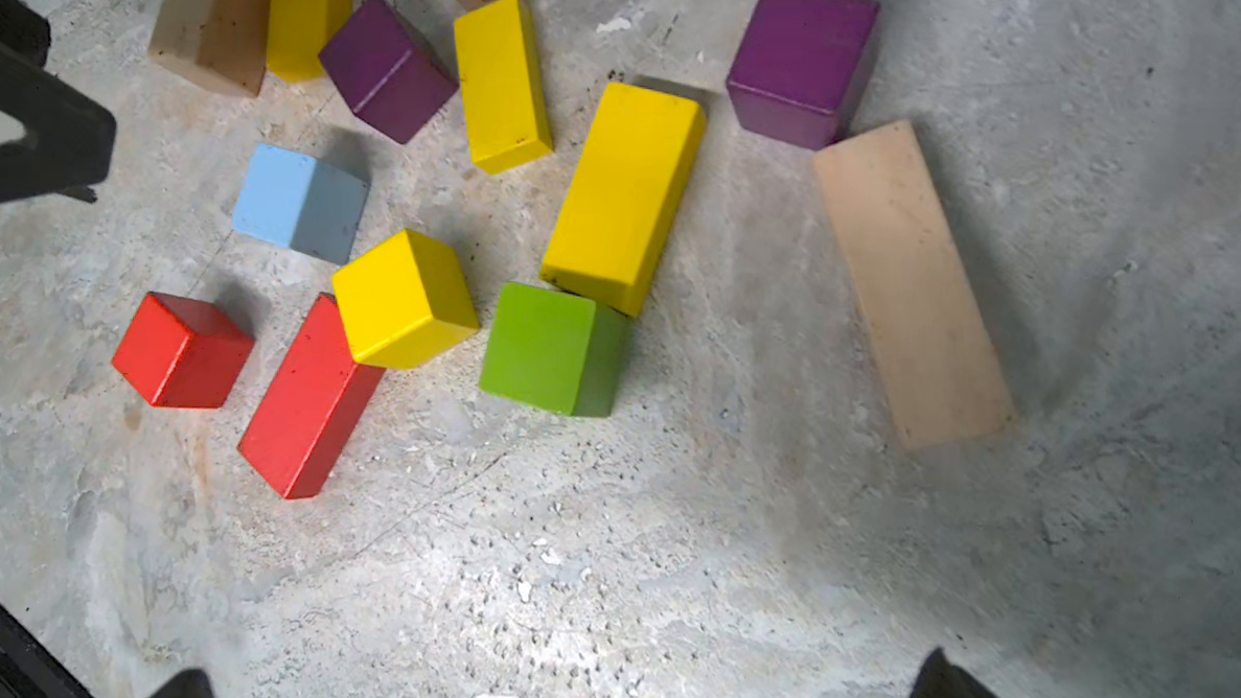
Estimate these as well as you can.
If the photo were cut vertically halfway between the close yellow block at <641, 146> and the brick at <320, 390>, would the close yellow block at <641, 146> be on the right or left piece?
Options: right | left
-> right
If a bug swapped left and right in a detector, which object would it wrongly call the right one, the close yellow block at <641, 146> or the brick at <320, 390>?
Options: the close yellow block | the brick
-> the brick
If a marble started at the blue block at <299, 207> and rolled straight toward the right edge of the photo, would it cross the photo's centre line?
Options: yes | no
-> yes
Scanning the photo from top to bottom, which of the blue block at <299, 207> or the brick at <320, 390> would you reach first?
Options: the blue block | the brick
-> the blue block
